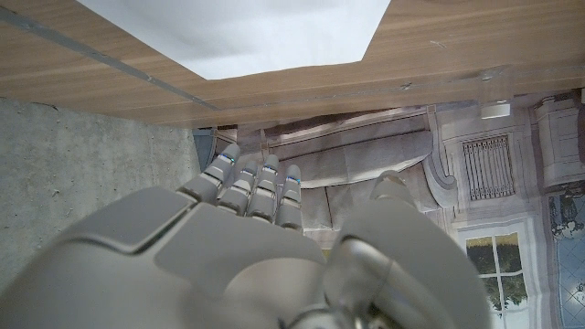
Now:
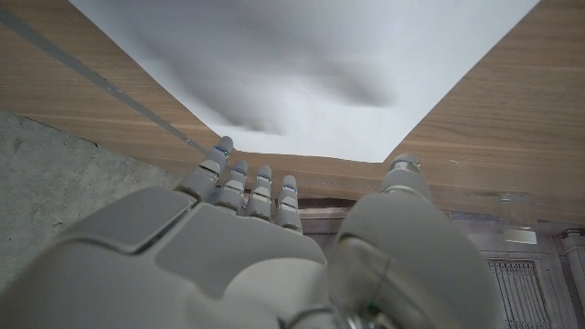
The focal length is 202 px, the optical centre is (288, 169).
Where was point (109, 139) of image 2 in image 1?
[65, 97]
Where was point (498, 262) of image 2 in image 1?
[475, 143]
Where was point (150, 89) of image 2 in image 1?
[76, 15]
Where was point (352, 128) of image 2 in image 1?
[322, 21]
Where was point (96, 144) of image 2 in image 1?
[54, 107]
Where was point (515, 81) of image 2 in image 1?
out of view
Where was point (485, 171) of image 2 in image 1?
[467, 47]
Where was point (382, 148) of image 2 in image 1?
[358, 42]
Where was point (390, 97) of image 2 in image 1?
out of view
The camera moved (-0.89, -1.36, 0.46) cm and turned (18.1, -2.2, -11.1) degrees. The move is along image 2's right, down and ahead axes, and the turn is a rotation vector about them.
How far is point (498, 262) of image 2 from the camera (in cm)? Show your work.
In image 1: (475, 143)
Lens distortion: small, but non-square pixels can throw off triangulation
Estimated depth ≈ 61.4 cm
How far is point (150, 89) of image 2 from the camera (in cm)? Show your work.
In image 1: (76, 15)
Lens distortion: small, but non-square pixels can throw off triangulation
Estimated depth ≈ 17.9 cm
